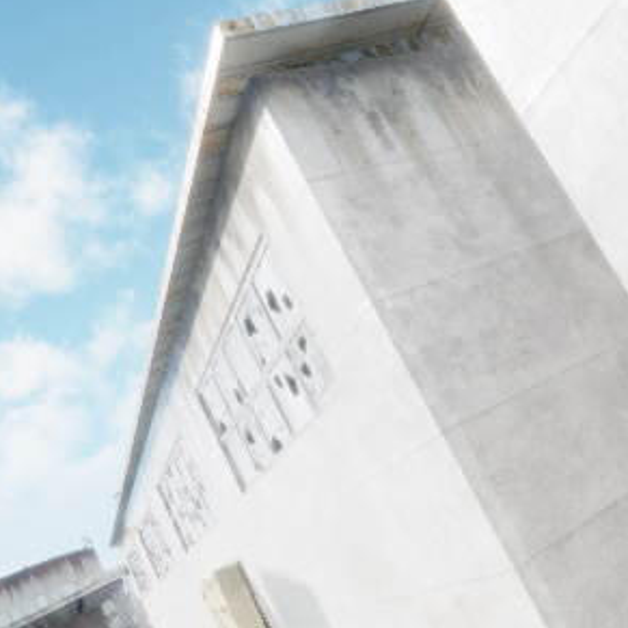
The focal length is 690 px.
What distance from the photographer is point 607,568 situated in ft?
19.5

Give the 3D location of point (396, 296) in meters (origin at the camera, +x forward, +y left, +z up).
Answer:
(6.57, -0.80, 0.15)

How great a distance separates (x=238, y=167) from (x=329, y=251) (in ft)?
6.30

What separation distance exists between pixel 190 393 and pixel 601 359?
8.25m

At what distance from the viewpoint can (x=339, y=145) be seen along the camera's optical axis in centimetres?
717

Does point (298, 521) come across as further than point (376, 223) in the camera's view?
Yes

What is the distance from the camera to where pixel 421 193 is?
23.7ft

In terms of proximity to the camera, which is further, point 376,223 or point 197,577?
point 197,577

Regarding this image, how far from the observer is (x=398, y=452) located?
22.6ft

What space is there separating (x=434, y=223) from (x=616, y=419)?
8.99 feet

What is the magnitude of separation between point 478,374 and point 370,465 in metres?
1.81

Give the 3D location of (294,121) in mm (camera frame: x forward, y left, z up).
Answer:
(7132, 161, 1909)

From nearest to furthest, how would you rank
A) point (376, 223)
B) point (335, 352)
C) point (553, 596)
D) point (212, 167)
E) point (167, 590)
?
point (553, 596) → point (376, 223) → point (335, 352) → point (212, 167) → point (167, 590)

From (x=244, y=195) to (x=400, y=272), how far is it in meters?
2.42

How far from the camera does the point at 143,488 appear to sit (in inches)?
863

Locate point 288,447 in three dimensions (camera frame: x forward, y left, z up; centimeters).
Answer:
(979, 33, -192)

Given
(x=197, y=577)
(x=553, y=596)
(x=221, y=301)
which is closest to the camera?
(x=553, y=596)

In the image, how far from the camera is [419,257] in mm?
6849

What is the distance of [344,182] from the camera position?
6.98m

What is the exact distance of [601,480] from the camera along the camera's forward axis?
6.33 metres

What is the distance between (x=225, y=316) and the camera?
10.1m

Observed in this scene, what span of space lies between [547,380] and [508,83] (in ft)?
11.1

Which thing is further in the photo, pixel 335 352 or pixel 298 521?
pixel 298 521
